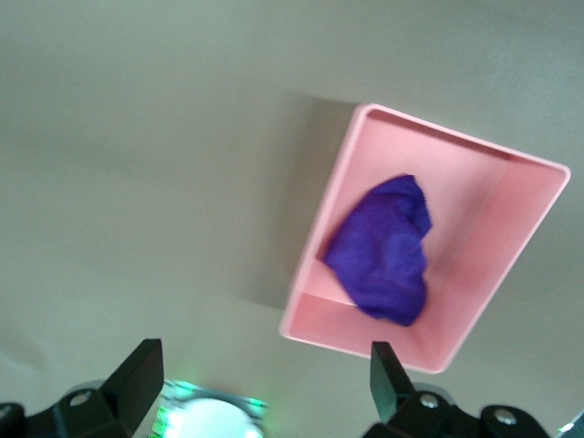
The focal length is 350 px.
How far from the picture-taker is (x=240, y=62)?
0.433m

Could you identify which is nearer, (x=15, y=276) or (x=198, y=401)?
(x=15, y=276)

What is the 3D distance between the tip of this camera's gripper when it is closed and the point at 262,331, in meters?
0.472

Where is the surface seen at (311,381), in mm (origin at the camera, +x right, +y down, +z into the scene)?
(33, 304, 663)

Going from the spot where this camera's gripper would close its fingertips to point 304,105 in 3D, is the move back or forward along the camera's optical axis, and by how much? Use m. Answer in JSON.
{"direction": "forward", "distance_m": 0.290}

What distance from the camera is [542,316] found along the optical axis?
0.583 metres

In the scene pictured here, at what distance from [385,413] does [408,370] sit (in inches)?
22.97

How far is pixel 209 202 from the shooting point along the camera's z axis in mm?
512

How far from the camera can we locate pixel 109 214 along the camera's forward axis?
1.725ft

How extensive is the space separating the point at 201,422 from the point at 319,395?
22.6 centimetres

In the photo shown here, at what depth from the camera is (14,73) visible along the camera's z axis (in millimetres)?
446

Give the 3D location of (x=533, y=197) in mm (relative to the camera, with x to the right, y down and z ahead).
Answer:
(284, -27, 416)

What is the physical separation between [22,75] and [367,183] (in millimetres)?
471

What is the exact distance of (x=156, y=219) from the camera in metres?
0.527

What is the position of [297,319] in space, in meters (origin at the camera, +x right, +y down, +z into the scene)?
(0.005, 0.146, 0.519)

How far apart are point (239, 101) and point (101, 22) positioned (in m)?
0.184

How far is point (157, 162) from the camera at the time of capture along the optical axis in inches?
19.23

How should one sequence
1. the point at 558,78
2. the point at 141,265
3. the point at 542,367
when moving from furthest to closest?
the point at 542,367
the point at 141,265
the point at 558,78

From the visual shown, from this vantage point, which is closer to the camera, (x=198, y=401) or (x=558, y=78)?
(x=558, y=78)

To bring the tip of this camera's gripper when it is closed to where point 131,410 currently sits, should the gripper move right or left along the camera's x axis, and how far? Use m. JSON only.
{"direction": "left", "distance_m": 0.045}

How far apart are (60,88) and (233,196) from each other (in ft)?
0.852

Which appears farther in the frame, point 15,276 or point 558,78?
point 15,276

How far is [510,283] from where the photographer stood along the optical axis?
558 mm

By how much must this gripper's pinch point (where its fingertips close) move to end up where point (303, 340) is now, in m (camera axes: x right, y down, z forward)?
(0.023, 0.107, 0.324)

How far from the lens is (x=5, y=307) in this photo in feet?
1.995

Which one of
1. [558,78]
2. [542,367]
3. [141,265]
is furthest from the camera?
[542,367]

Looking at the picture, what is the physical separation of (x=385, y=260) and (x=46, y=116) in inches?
19.73
